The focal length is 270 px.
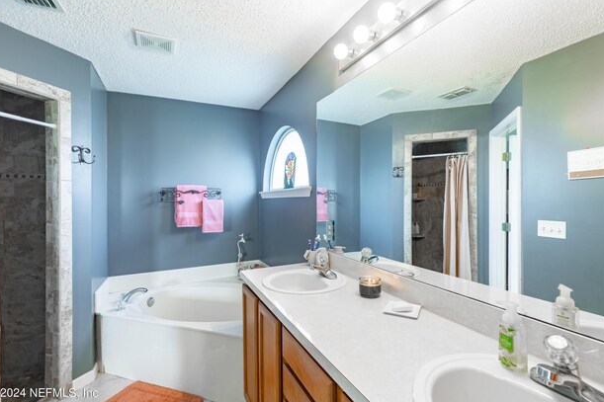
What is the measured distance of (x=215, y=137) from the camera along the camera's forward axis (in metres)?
3.03

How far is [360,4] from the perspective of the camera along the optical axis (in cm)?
149

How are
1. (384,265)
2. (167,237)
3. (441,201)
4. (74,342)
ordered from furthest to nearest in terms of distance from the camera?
(167,237), (74,342), (384,265), (441,201)

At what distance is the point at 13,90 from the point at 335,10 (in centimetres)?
204

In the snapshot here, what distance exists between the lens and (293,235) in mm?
2388

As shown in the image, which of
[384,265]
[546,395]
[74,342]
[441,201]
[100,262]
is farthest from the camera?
[100,262]

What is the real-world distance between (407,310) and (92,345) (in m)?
2.42

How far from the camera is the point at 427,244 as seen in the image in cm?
120

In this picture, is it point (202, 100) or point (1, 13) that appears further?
point (202, 100)

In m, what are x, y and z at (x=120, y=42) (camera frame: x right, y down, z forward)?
(-1.24, -1.08, 1.87)

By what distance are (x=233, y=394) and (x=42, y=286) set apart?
1829mm

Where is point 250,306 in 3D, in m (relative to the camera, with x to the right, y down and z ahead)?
(-0.29, 0.61, 1.56)

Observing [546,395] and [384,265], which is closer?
[546,395]

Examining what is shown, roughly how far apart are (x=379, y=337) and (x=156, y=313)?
2.41 metres

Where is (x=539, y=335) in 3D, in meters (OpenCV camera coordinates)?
(0.67, 0.38, 0.75)

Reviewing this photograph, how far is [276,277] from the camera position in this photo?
5.50ft

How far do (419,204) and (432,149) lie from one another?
0.25 metres

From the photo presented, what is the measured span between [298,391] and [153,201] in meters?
2.46

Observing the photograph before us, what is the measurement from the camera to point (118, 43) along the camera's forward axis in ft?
6.15

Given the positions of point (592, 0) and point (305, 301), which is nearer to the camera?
point (592, 0)

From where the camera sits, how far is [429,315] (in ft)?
3.45

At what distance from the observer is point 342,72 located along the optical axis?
1.68 m

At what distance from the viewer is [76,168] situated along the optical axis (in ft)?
6.61
